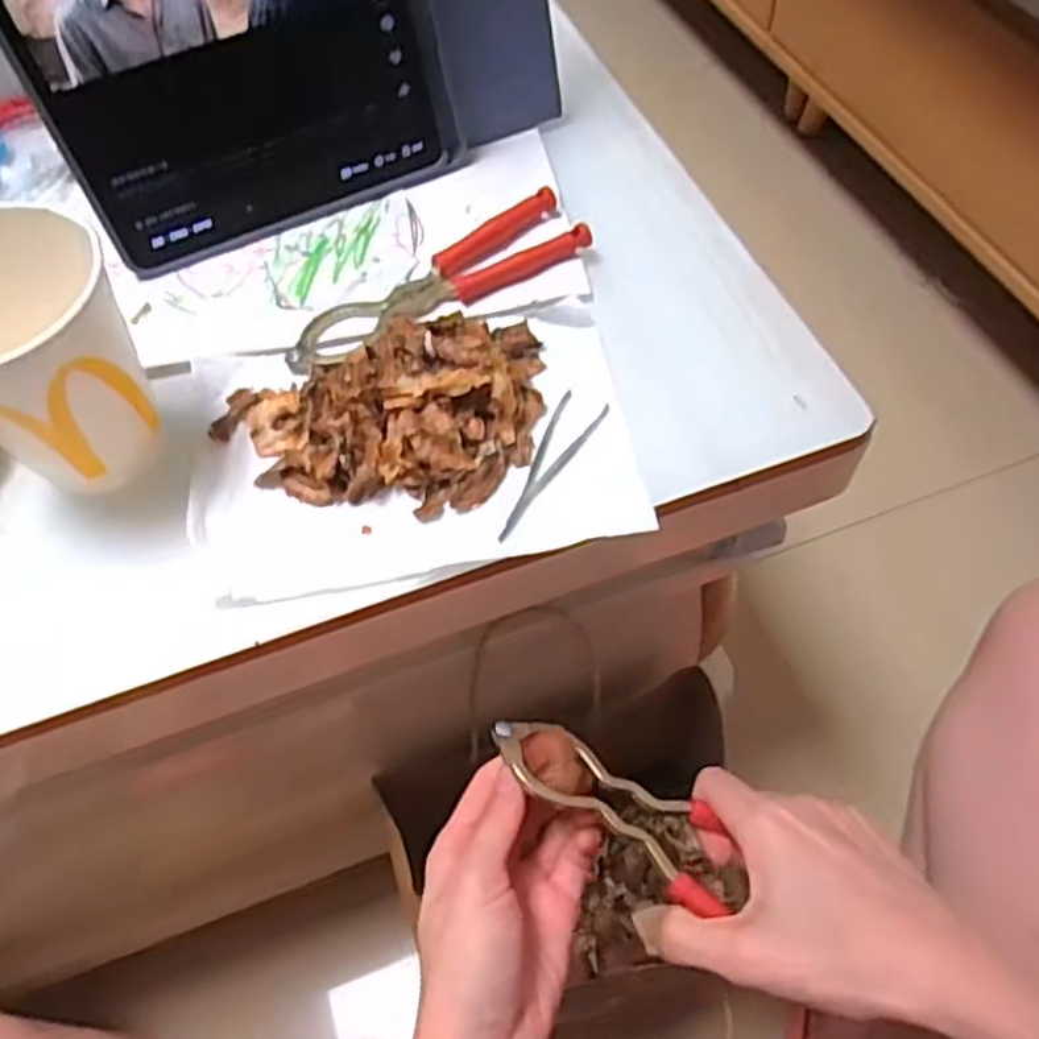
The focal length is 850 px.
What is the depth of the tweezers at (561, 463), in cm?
36.3
